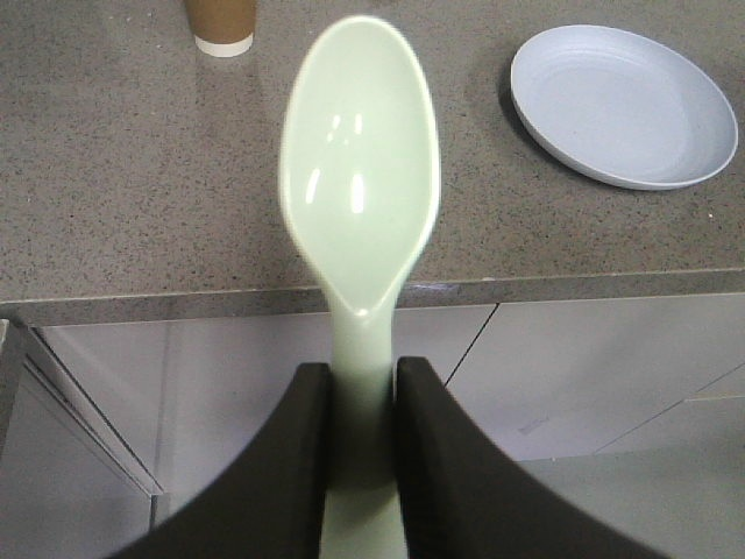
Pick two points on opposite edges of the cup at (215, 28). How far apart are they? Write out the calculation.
True span ≈ 6.0 cm
Opposite edges: (191, 28), (254, 28)
Span in pixels = 254 − 191 = 63 px
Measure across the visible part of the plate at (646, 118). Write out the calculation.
True span ≈ 22.1 cm
Opposite edges: (512, 65), (734, 153)
Span in pixels = √((734 − 512)² + (153 − 65)²) = 239 px
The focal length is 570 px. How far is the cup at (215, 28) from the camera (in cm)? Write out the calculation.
Depth = focal length × true span ÷ span in pixels = 570 × 6.0 ÷ 63 = 54.3 cm
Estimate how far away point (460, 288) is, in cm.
47.2
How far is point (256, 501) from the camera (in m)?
0.07
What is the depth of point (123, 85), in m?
0.54
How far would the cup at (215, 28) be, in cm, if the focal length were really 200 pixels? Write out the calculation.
Depth = focal length × true span ÷ span in pixels = 200 × 6.0 ÷ 63 = 19.0 cm
